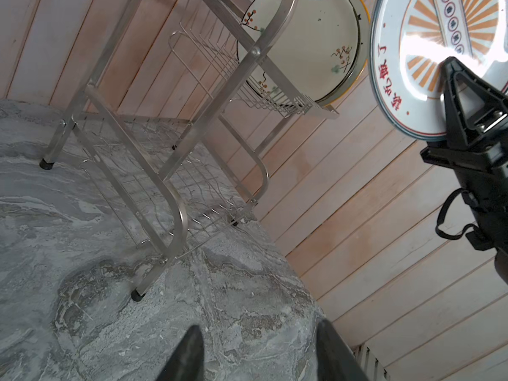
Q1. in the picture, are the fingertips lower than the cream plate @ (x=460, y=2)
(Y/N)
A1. Y

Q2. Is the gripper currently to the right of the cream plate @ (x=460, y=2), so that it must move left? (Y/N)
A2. N

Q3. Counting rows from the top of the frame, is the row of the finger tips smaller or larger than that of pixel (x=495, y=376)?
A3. smaller

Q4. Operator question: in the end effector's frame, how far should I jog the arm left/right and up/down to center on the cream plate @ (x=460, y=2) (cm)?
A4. right: 18.2 centimetres and up: 10.3 centimetres

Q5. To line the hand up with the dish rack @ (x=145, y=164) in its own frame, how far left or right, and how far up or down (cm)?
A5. left: 13.3 centimetres and down: 5.5 centimetres

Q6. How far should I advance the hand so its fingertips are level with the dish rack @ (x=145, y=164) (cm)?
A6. 25.1 centimetres

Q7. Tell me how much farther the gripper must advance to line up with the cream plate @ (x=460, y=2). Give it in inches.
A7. 8.9 inches

